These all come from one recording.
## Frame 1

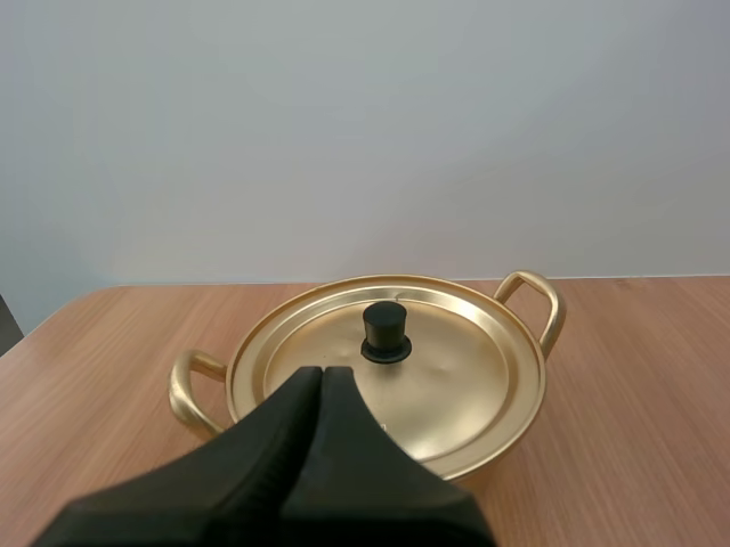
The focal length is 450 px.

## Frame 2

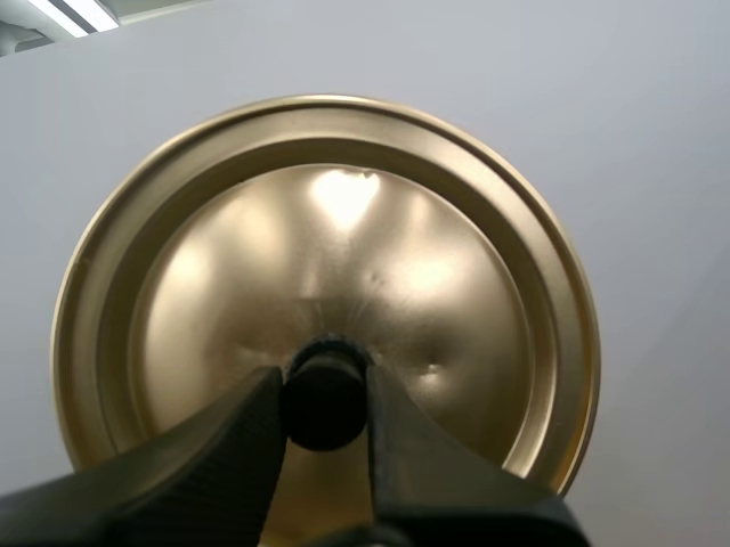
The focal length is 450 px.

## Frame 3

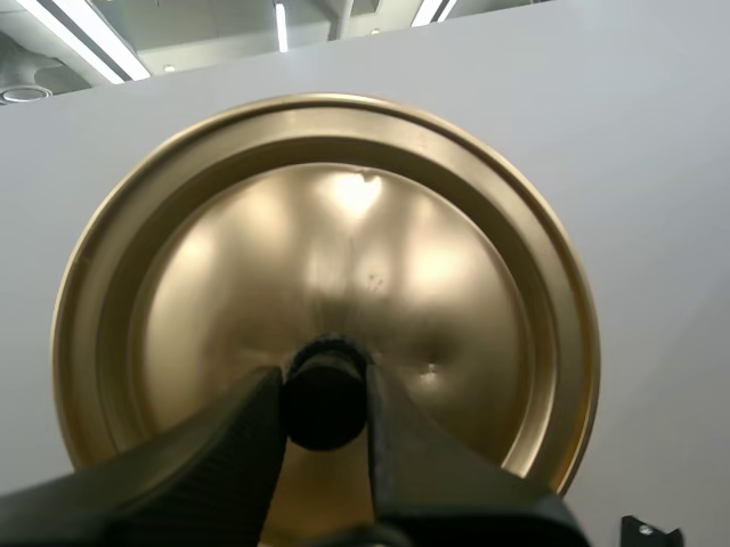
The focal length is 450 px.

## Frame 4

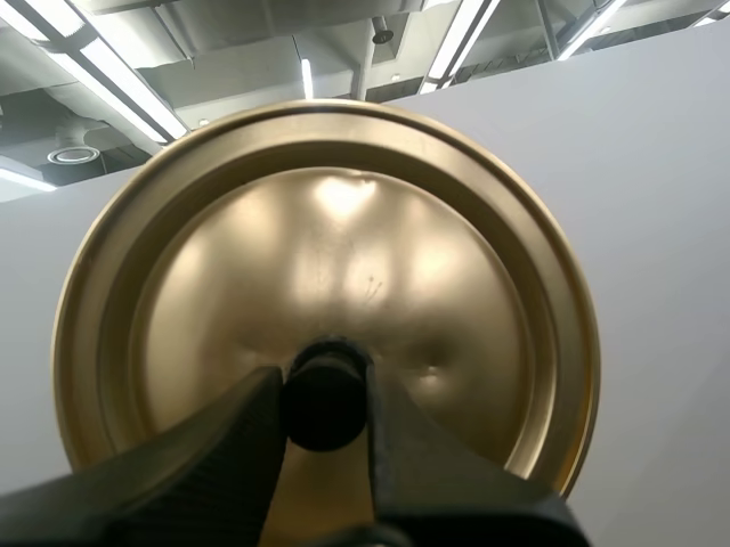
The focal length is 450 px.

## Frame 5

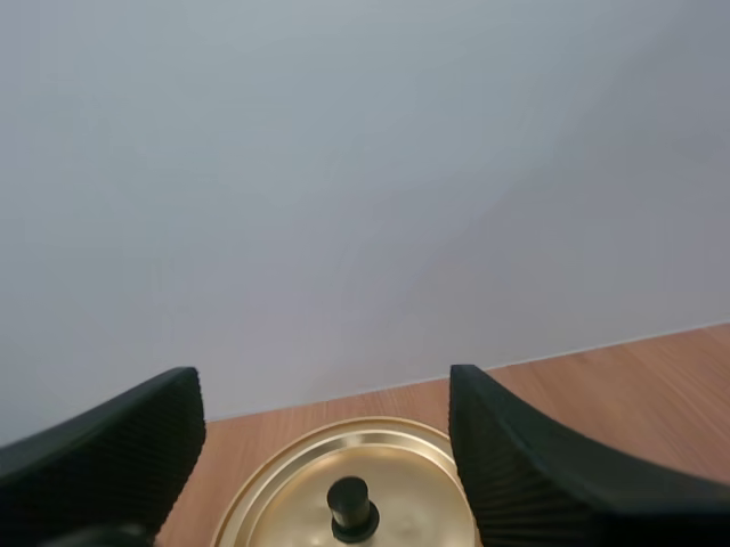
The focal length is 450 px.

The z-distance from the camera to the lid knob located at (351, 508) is 9 inches.
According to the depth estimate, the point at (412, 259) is 16 inches from the camera.
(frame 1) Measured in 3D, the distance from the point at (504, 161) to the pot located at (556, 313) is 7 inches.
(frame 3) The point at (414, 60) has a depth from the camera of 17 inches.
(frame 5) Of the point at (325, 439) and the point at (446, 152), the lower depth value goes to the point at (325, 439).
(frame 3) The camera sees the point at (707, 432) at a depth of 20 inches.
